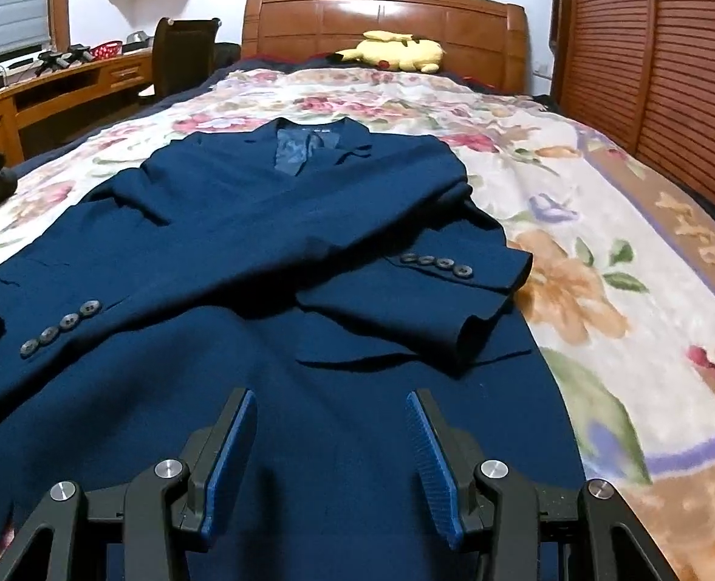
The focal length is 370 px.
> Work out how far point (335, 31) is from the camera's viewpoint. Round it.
about 151 centimeters
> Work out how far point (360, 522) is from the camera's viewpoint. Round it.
about 12 centimeters
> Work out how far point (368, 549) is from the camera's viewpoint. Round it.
about 11 centimeters
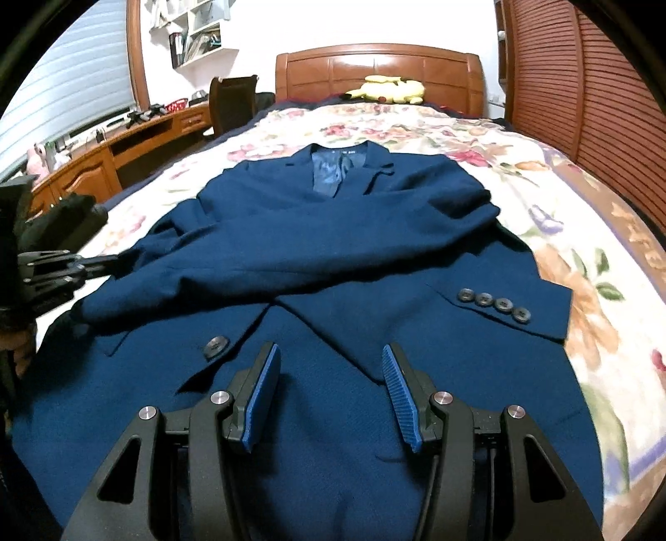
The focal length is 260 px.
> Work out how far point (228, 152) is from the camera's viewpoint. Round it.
about 65 centimeters
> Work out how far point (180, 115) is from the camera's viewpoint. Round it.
about 115 centimeters
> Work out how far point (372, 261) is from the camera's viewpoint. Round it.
about 19 centimeters
